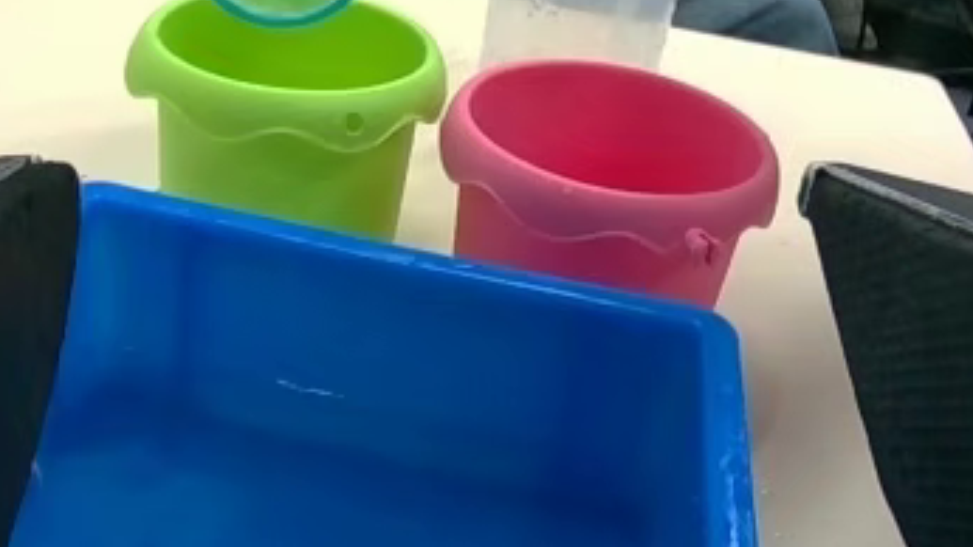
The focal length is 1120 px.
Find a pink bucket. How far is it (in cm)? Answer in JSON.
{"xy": [593, 136], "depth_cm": 42.0}
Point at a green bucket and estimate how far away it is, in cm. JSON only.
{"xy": [286, 122], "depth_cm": 37.5}
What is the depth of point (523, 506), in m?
0.325
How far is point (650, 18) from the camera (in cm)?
47.1
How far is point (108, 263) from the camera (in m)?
0.329
